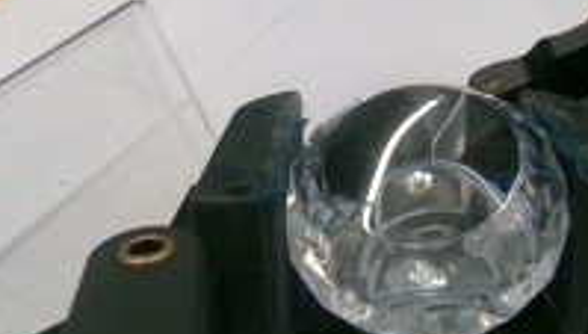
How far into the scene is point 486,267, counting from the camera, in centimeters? About 8.6 centimeters
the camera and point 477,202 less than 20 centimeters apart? Yes
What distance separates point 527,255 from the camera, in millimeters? About 87 millimeters
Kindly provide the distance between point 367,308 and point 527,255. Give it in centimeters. About 2.4 centimeters
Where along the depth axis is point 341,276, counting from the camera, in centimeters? About 9.0 centimeters
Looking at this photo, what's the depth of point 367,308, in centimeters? About 8.7 centimeters
